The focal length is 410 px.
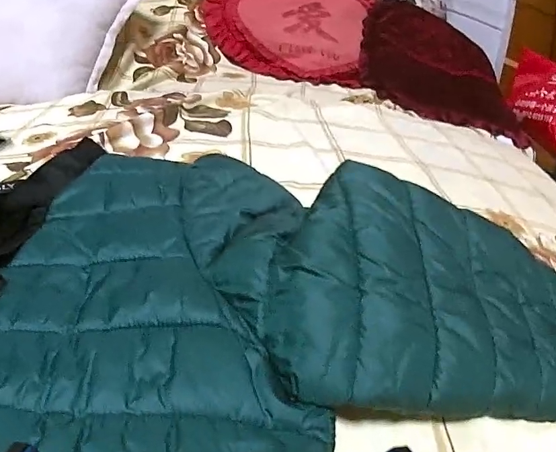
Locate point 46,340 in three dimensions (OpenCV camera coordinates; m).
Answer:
(-0.115, 0.053, 0.176)

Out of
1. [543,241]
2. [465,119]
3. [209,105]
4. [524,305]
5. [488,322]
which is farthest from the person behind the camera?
[465,119]

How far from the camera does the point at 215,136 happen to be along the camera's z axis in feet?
1.543

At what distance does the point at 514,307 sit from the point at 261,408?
0.182 metres

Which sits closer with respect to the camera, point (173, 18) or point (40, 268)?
point (40, 268)

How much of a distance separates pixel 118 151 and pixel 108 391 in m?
0.327

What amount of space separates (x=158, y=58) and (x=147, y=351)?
0.810 meters

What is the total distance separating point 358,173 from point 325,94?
0.604 meters

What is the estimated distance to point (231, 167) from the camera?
310 millimetres

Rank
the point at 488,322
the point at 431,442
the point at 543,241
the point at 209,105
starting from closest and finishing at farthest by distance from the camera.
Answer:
the point at 431,442, the point at 488,322, the point at 543,241, the point at 209,105

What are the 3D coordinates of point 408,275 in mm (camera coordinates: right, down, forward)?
(70, 23, 212)

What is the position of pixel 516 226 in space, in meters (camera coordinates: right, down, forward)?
(0.269, -0.016, 0.409)

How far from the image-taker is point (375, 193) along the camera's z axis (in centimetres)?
25.6

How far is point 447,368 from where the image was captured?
0.599 feet

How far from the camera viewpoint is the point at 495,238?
0.278 m

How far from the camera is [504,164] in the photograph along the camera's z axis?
0.588m

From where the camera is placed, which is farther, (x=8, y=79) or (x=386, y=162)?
(x=8, y=79)

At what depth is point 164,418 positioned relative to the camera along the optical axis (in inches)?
5.90

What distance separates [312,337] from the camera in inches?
7.04

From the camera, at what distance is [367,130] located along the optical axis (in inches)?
22.03

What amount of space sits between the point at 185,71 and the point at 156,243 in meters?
0.712

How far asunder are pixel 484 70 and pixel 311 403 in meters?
1.169
